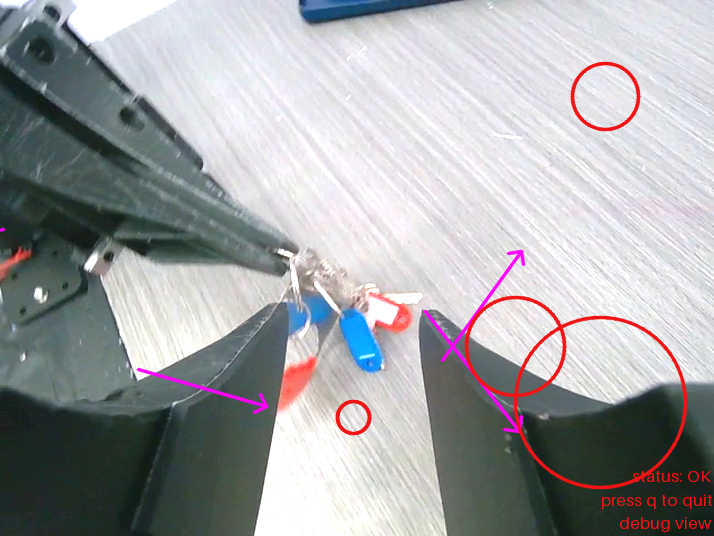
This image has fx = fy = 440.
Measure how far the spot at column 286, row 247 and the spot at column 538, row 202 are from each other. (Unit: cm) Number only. 24.9
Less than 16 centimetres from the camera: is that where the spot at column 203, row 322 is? nope
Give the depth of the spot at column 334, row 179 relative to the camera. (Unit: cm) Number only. 39.4
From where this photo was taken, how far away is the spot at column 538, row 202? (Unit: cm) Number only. 35.5
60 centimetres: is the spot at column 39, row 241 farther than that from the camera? nope
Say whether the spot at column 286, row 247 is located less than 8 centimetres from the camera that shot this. nope
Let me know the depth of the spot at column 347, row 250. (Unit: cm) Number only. 36.1
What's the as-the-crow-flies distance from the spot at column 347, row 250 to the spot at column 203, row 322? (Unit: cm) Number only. 13.0
